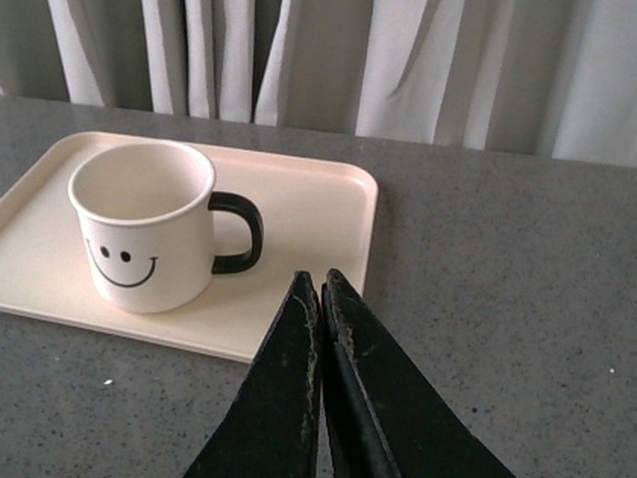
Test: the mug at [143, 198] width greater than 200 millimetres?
No
